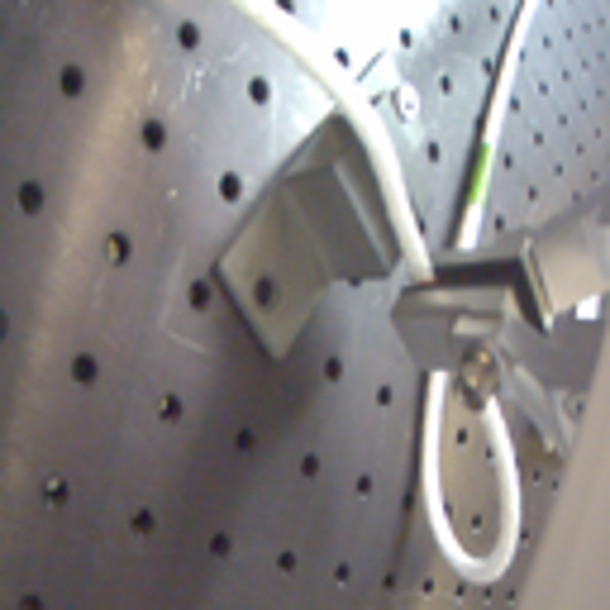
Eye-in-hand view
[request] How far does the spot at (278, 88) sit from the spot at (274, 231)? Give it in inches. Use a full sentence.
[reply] The distance from the spot at (274, 231) to the spot at (278, 88) is 1.3 in.
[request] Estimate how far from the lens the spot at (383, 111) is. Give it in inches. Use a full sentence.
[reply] Looking through the camera, the spot at (383, 111) is about 5.2 in away.
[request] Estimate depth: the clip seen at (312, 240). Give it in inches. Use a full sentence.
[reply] The camera's distance to the clip seen at (312, 240) comes out to 5.8 in.
